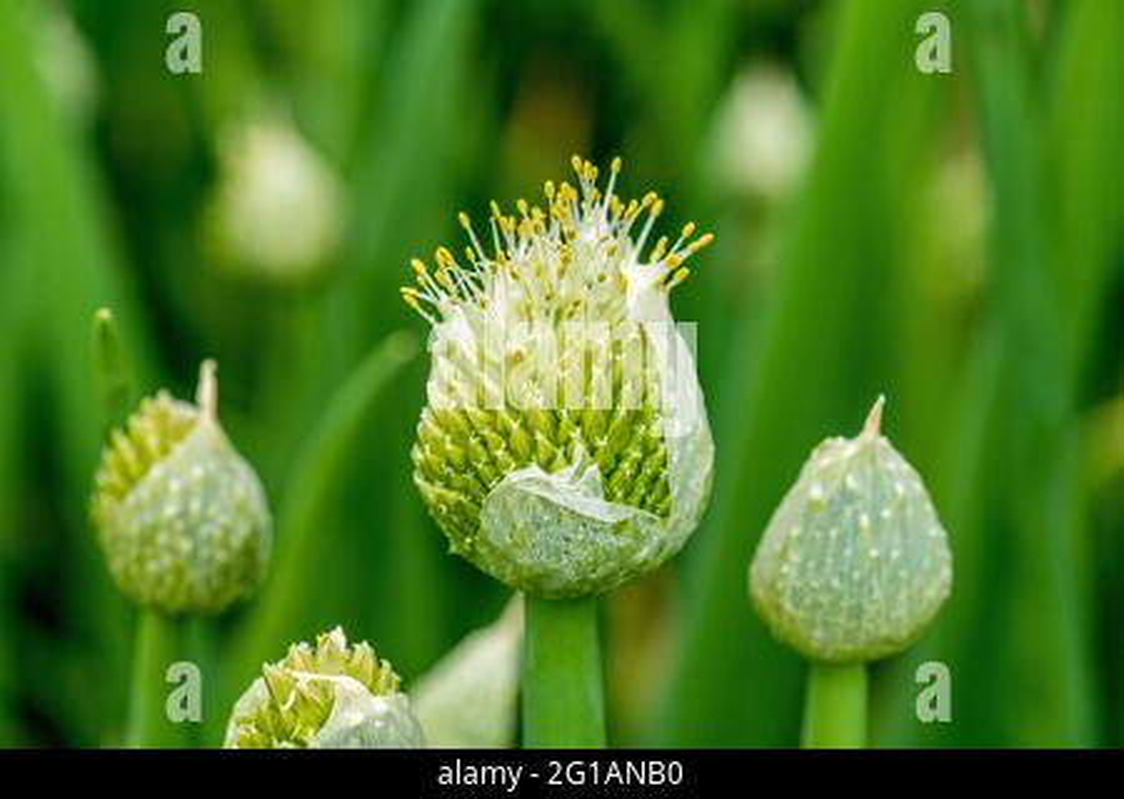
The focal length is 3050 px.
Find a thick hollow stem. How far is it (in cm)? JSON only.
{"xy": [563, 675], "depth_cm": 38.9}
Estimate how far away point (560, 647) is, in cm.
38.9
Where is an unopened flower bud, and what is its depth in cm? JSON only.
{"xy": [852, 555], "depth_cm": 39.8}
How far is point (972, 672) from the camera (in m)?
0.58
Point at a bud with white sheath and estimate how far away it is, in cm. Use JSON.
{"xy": [325, 702], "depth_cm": 36.8}
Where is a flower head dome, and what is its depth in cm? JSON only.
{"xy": [563, 393], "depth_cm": 36.7}
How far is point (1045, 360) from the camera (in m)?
0.51
